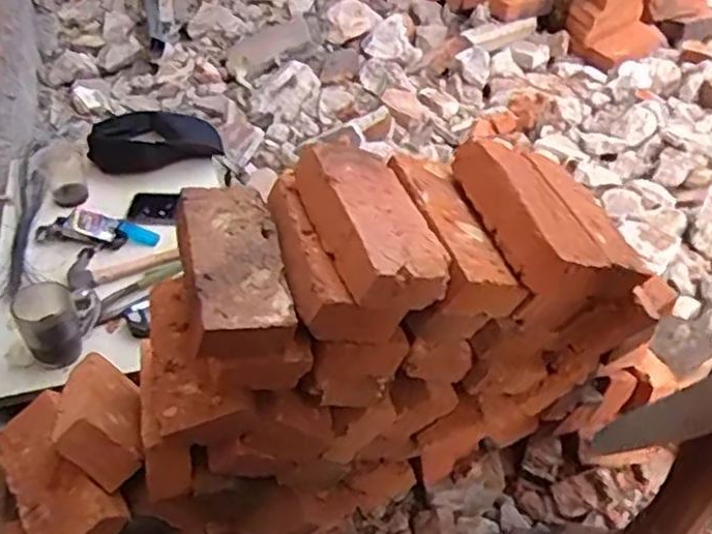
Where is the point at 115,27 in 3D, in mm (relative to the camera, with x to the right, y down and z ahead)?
(-580, -578, 1654)

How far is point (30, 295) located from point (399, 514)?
531 millimetres

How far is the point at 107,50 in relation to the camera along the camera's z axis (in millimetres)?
1599

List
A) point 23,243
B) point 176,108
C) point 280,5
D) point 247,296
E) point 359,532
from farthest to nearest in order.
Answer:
point 280,5 > point 176,108 > point 23,243 > point 359,532 > point 247,296

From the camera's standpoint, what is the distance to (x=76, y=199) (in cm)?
115.3

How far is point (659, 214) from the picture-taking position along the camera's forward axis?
1.220 meters

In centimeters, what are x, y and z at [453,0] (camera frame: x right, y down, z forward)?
(24.1, -66.1, 175.1)

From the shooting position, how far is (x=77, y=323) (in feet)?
2.932

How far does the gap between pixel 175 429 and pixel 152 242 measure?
54.2 cm

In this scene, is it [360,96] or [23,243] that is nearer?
[23,243]

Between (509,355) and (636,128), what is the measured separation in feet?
3.001

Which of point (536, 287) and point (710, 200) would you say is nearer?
point (536, 287)

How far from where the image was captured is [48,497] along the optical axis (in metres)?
0.633

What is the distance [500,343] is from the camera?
0.635 m

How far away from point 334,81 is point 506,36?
0.412m

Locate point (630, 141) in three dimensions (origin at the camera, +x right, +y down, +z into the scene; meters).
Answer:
(0.527, -0.242, 1.381)

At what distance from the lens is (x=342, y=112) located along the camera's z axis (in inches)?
58.13

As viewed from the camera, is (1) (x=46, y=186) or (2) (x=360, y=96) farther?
(2) (x=360, y=96)

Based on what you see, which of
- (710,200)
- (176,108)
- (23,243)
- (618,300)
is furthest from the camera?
(176,108)

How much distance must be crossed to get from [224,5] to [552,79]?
0.838 meters

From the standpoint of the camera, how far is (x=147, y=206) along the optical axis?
111.6cm

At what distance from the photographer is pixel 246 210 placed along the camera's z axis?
23.47 inches

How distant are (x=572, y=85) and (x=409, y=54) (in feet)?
1.257
